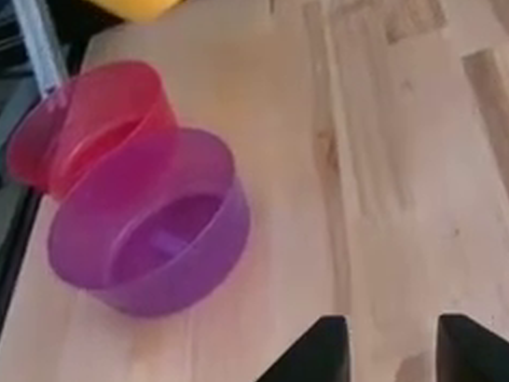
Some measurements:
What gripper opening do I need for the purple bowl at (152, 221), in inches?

4.6 inches

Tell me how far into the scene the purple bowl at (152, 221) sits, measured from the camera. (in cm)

45.5 centimeters

